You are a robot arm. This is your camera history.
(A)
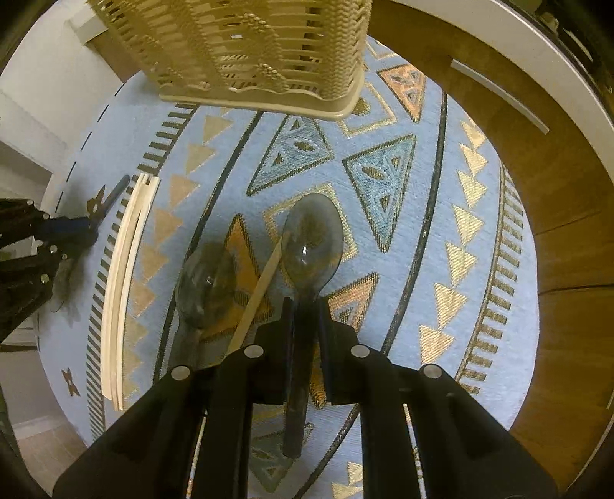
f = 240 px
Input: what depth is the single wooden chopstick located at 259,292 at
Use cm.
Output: 13.2 cm
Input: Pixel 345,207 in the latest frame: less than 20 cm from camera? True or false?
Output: True
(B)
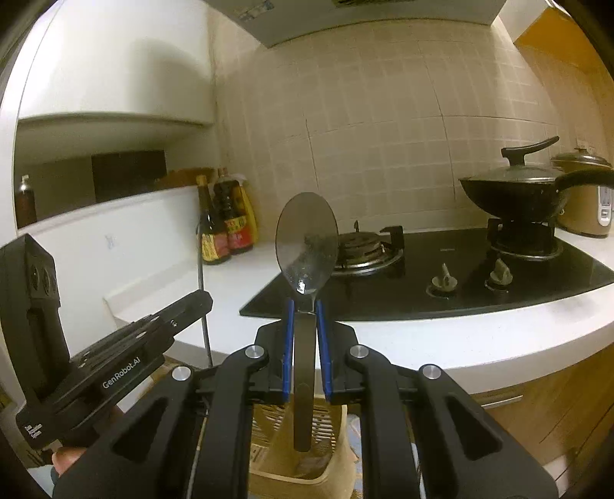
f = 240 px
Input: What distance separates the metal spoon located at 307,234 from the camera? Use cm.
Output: 12.5 cm
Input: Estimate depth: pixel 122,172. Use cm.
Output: 70.7 cm
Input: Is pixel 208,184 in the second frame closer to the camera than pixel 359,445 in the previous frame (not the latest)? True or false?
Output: False
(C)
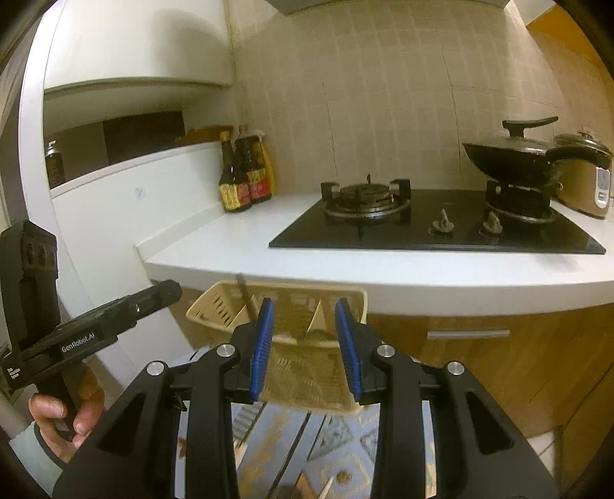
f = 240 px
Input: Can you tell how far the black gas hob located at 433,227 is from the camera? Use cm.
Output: 37.8 cm
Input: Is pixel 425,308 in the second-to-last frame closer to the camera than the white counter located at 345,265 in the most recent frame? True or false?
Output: True
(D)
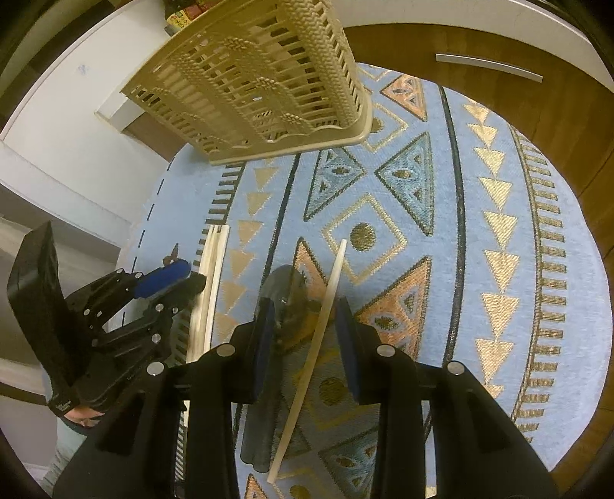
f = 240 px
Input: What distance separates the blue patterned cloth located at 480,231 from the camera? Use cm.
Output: 12.0 cm
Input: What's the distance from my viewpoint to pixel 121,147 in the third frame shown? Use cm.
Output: 65.3 cm
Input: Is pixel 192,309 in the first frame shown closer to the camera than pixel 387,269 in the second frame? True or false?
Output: True
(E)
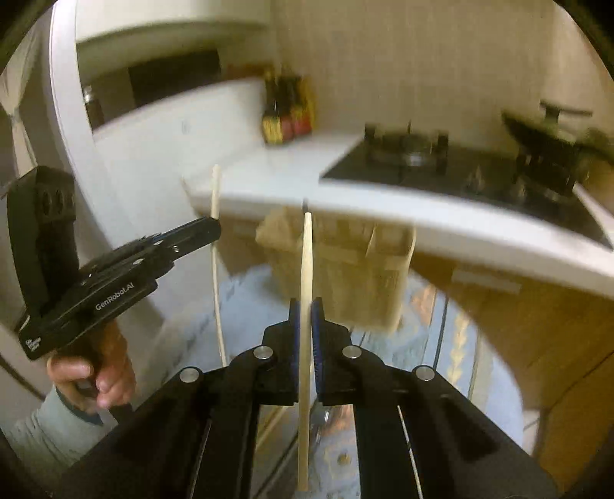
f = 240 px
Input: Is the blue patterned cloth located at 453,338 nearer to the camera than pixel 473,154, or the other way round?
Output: The blue patterned cloth located at 453,338
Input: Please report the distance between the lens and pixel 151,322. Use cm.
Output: 52.9 cm
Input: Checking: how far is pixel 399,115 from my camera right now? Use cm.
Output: 70.5 cm
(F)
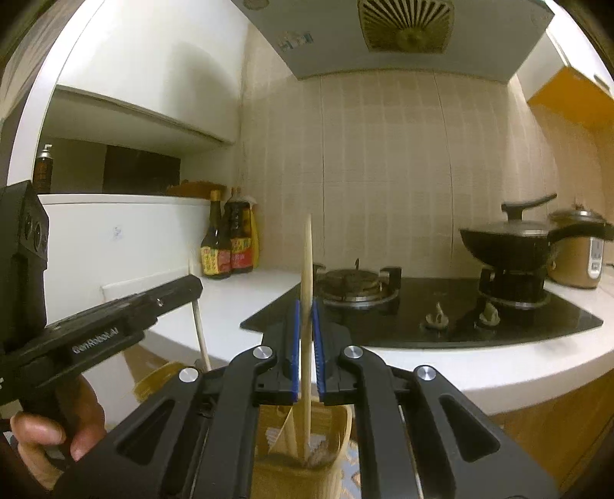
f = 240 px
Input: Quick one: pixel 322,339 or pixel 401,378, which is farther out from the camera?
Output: Pixel 322,339
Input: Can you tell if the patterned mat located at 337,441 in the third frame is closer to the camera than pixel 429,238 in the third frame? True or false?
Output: True
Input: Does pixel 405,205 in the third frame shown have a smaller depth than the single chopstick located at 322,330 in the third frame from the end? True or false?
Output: False
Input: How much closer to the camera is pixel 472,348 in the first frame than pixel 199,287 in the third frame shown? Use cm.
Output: 31.1 cm
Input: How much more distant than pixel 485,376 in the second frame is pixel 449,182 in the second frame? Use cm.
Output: 45.8 cm
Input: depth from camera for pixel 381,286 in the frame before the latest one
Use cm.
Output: 24.9 cm
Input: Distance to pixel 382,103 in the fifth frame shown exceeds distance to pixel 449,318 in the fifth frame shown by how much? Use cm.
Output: 40.4 cm
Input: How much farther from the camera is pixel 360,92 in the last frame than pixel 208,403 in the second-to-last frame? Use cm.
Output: 65.1 cm
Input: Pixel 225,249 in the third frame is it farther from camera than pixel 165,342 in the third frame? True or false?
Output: False
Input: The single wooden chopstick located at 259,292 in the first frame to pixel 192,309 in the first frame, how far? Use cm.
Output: 4.6 cm
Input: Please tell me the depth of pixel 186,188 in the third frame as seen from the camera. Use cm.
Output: 62.9 cm
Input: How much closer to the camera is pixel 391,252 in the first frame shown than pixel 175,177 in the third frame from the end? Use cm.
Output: 15.4 cm
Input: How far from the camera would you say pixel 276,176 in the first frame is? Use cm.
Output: 14.2 cm
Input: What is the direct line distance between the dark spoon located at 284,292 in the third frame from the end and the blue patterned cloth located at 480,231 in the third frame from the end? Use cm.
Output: 13.9 cm
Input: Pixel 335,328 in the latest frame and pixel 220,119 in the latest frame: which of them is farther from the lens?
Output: Pixel 220,119 in the latest frame
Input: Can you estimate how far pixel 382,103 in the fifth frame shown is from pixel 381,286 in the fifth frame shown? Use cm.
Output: 75.1 cm
